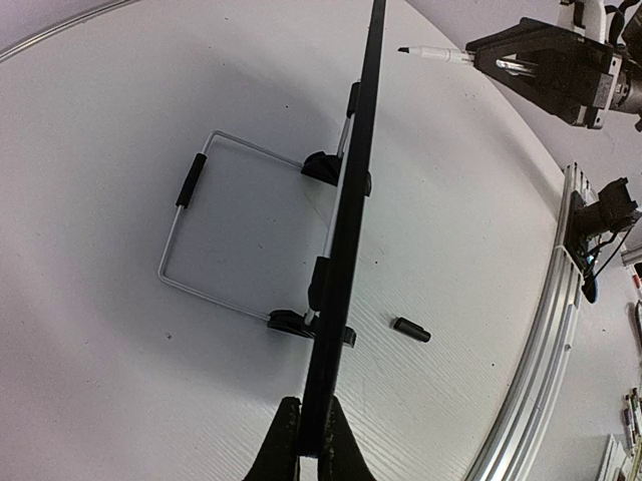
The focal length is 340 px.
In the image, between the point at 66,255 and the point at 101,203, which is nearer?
the point at 66,255

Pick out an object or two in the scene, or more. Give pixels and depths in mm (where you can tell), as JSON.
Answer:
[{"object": "cap", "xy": [411, 329], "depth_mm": 322}, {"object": "wire stand", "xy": [190, 184]}]

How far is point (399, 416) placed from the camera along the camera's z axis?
29.0 centimetres

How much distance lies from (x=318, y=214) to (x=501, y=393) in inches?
12.28

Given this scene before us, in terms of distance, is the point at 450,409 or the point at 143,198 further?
the point at 450,409

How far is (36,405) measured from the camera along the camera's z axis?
179 millimetres

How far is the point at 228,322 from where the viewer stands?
0.267 meters

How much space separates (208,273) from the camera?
0.903ft

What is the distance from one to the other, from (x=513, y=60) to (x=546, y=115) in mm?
590

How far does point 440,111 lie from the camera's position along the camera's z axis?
0.497 metres

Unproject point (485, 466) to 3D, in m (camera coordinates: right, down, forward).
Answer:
(0.197, 0.265, 0.292)

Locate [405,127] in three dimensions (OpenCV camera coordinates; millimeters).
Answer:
(128, -147, 443)

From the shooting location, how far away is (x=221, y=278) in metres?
0.278

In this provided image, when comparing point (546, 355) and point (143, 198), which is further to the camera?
point (546, 355)

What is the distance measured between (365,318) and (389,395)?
80 millimetres

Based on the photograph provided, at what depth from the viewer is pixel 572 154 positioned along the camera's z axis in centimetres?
62.9

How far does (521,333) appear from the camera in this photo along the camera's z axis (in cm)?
39.4

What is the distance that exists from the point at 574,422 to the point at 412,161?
49.1cm
